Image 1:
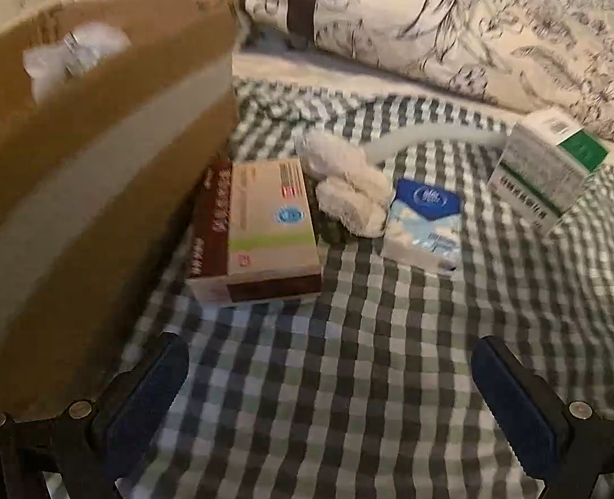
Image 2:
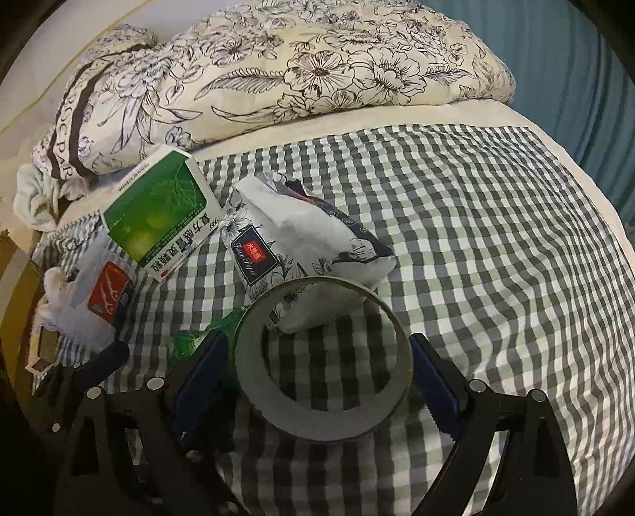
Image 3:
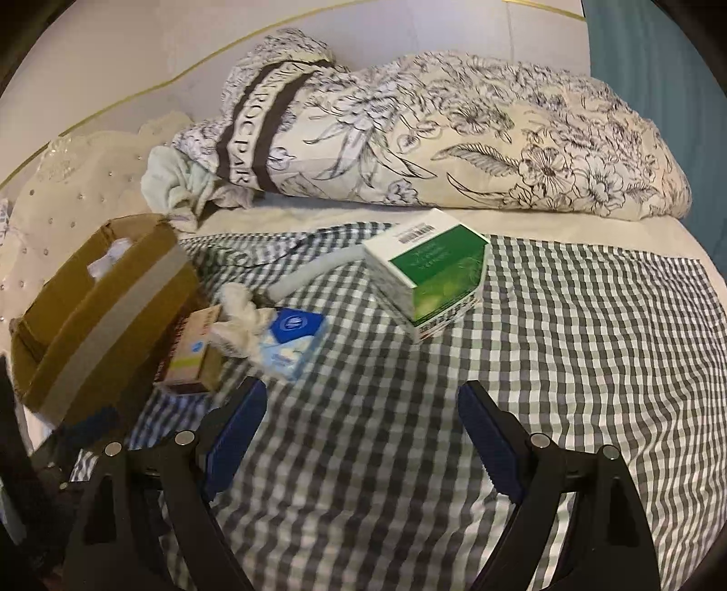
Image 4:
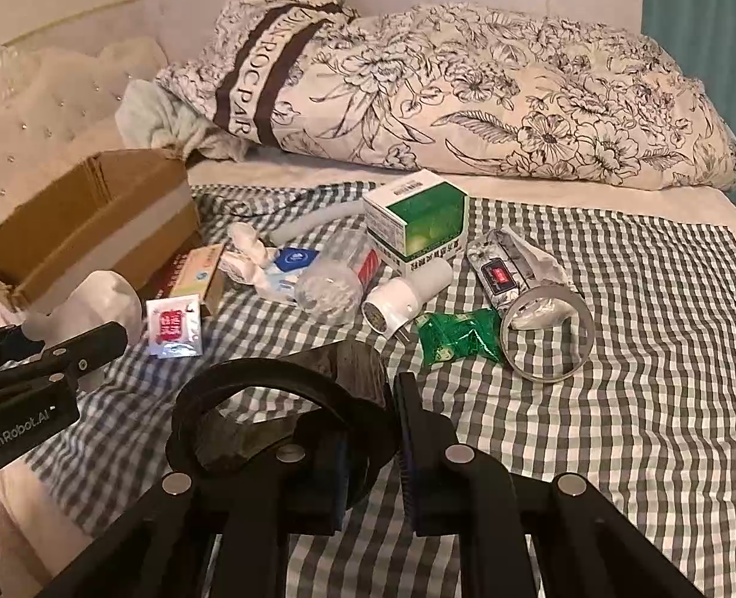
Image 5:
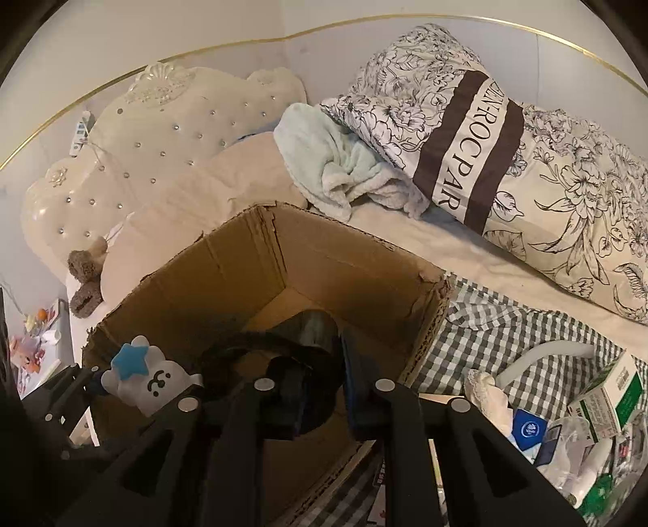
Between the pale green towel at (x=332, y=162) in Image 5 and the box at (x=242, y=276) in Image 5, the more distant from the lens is the pale green towel.
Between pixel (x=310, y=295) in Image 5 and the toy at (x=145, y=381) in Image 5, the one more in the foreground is the toy at (x=145, y=381) in Image 5.
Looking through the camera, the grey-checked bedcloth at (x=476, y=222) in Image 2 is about 17.6 centimeters away.
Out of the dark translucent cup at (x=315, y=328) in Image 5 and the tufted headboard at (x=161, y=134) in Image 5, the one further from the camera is the tufted headboard.
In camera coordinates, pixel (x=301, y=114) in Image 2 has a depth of 32.0 centimeters.
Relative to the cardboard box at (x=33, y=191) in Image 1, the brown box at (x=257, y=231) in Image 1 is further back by 10.8 centimeters.
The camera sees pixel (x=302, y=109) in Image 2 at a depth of 30.9 centimeters.
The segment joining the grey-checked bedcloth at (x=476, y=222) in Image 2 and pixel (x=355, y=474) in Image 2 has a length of 20.6 centimeters.
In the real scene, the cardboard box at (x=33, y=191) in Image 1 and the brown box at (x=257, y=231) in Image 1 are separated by 12.7 centimeters, point to point.
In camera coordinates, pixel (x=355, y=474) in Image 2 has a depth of 9.5 centimeters.
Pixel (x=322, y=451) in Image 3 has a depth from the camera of 19.5 centimeters.
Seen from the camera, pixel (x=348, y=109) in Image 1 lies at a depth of 33.9 centimeters.
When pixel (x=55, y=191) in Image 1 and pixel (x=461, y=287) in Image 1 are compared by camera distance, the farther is pixel (x=461, y=287) in Image 1.
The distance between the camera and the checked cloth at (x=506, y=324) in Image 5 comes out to 27.2 centimeters.
